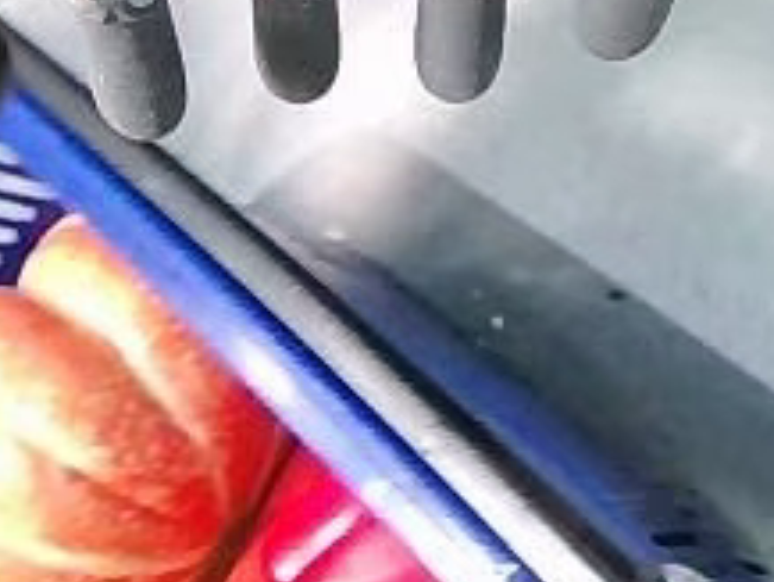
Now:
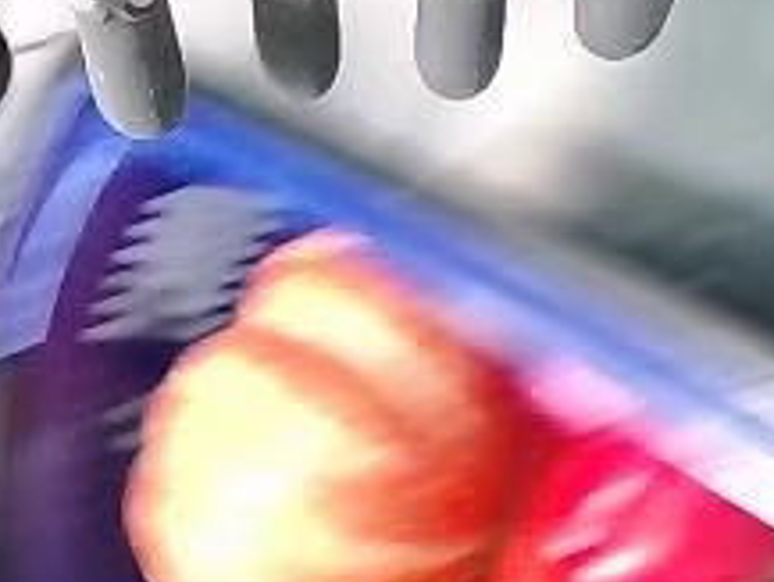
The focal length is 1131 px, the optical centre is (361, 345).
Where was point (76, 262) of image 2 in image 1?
out of view
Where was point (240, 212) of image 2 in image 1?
[14, 163]
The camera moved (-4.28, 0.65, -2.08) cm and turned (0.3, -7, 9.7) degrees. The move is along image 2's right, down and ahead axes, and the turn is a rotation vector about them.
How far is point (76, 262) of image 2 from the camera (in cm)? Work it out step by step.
In image 1: out of view, so can't triangulate
Estimated depth ≈ 50.8 cm
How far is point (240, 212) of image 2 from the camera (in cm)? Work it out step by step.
In image 1: (14, 163)
Lens distortion: small
Corrected for the turn = (14, 163) rotated by (-0.3, 7, -9.7) degrees = (136, 222)
Disparity in x = 136 − 240 = -104 px
Pixels from centre = 136 − 361 = -225 px
Depth = (focal length × move right − pixels from centre × move ahead) ÷ disparity = (1131 × (-4.28) − (-225) × (-2.08)) ÷ (-104) = (-4840.68 − 468) ÷ (-104) = -5308.68 ÷ (-104) = 51.0 cm
